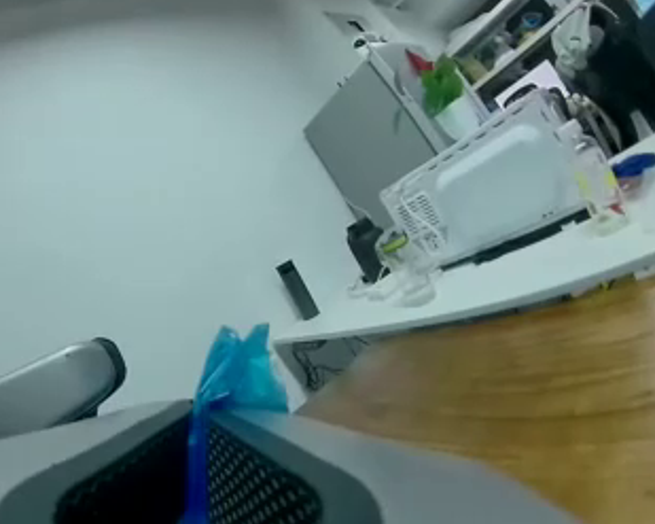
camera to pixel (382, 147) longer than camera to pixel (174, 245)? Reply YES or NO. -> YES.
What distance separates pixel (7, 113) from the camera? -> About 0.694 m.
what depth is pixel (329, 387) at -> Maybe 0.633 m.
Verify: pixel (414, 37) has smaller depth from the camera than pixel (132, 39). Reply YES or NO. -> NO.
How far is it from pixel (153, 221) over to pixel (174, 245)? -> 0.114 m
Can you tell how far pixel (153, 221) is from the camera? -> Close to 0.977 m.
